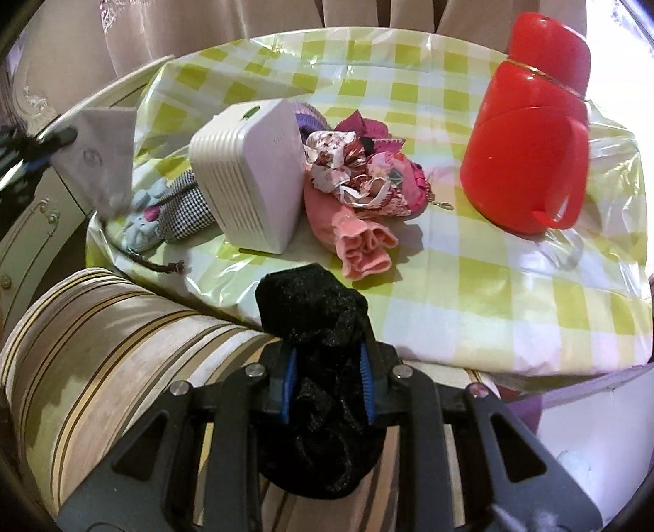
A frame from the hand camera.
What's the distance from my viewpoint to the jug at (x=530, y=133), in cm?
approx. 14.3cm
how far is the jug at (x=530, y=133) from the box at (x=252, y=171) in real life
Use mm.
approx. 226mm
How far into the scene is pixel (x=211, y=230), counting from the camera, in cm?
approx. 25.0cm
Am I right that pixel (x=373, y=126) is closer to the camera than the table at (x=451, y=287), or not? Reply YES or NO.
NO
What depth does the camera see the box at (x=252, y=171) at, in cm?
approx. 14.9cm
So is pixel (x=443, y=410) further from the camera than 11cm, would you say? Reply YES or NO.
NO
